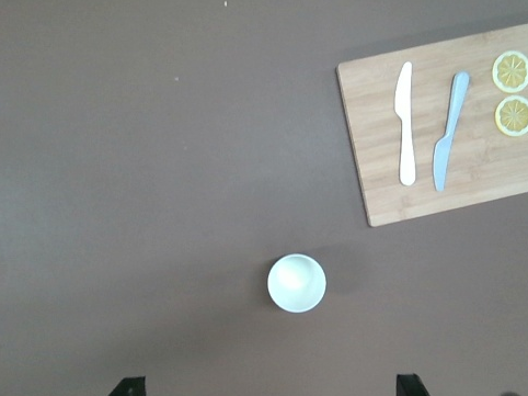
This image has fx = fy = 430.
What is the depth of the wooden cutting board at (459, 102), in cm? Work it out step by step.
Real size ~ 24.2 cm
Opposite edges: (446, 41), (480, 202)
Size in the image = sqrt((480 - 446)**2 + (202 - 41)**2) = 165 px
Depth = focal length * real size / size in the image = 430 * 24.2 / 165 = 63.1 cm
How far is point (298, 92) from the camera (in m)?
0.620
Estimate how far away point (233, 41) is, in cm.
61.1
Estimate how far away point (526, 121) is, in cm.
63.1
